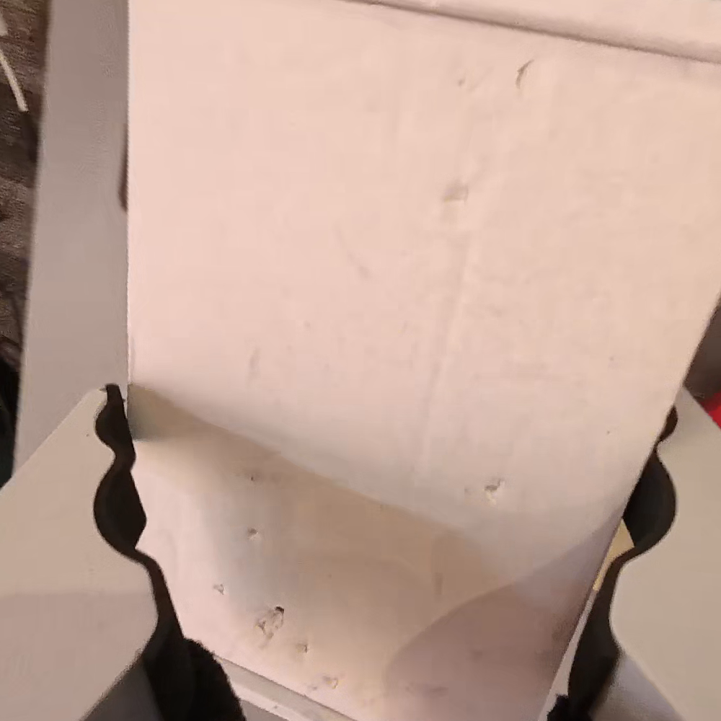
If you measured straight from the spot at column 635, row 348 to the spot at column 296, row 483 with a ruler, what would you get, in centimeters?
Roughly 6.9 cm.
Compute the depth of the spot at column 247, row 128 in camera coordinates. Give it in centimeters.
10.5 cm, roughly.
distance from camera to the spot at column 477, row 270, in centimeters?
The depth is 9.7 cm.
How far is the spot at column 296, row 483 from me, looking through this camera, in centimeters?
The depth is 11.9 cm.
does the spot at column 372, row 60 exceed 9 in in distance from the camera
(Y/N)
N.
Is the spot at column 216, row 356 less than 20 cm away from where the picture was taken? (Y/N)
Y.
